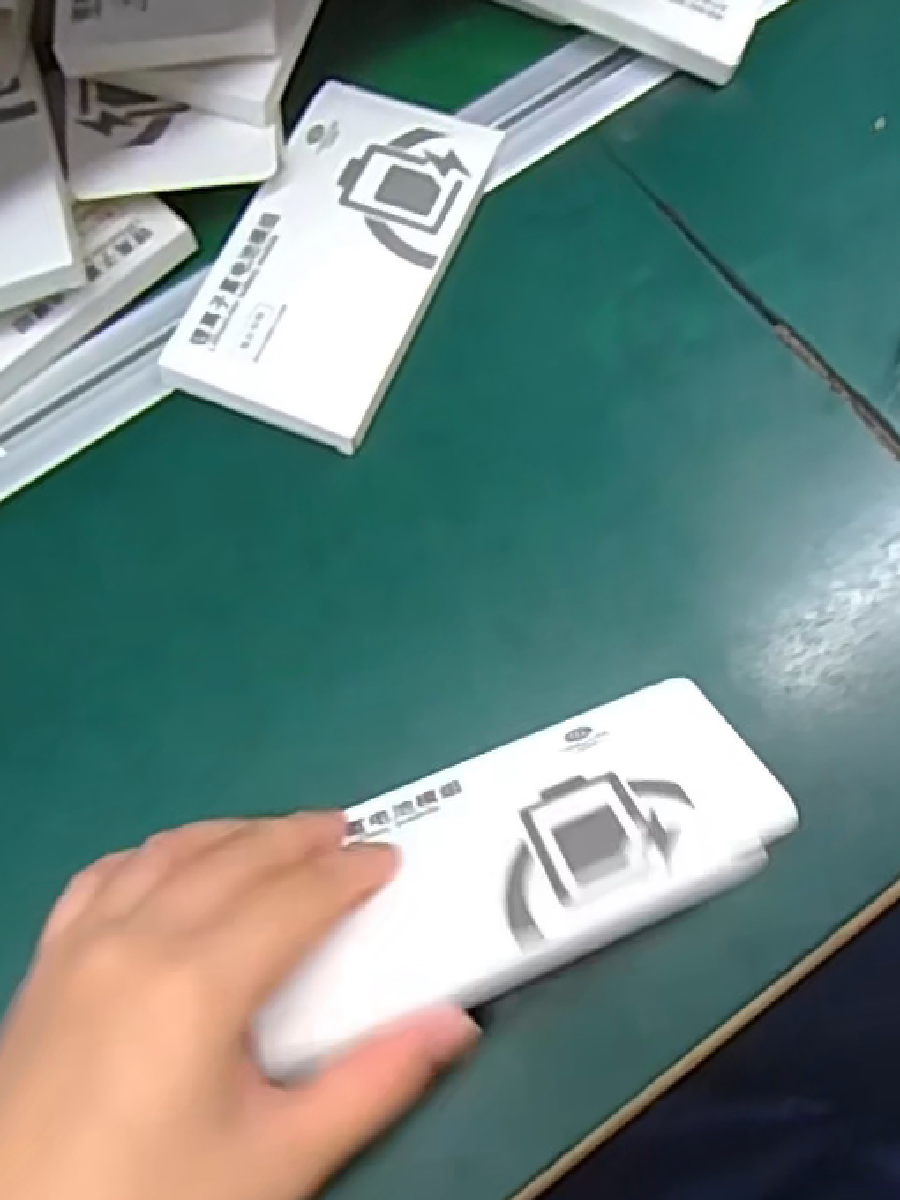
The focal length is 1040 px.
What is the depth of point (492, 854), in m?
0.301
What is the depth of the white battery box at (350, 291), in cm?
41.0
